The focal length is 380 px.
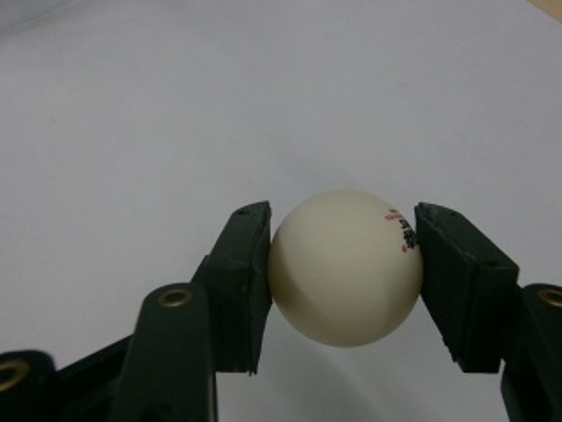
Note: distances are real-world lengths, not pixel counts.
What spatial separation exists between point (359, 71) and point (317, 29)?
4.1 centimetres

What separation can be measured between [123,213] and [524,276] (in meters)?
0.189

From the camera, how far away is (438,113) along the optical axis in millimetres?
210

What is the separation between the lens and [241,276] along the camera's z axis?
0.244 feet

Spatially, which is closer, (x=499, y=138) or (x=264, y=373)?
(x=264, y=373)

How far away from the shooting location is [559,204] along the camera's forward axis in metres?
0.187

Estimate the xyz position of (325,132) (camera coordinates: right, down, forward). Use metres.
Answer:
(0.024, -0.042, 0.202)

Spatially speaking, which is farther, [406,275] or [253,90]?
[253,90]

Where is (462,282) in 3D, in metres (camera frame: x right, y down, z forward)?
(0.036, 0.014, 0.073)

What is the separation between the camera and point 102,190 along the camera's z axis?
0.606 feet

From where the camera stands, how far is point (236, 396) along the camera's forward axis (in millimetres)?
149

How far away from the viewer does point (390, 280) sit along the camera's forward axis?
0.273 feet

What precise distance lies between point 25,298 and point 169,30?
0.531 feet

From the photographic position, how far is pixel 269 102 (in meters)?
0.210

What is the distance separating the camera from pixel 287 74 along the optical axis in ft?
0.718

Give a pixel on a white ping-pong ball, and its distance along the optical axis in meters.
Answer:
[345, 266], 0.083 meters

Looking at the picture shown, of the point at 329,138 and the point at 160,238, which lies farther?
the point at 329,138

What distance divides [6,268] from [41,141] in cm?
6.4
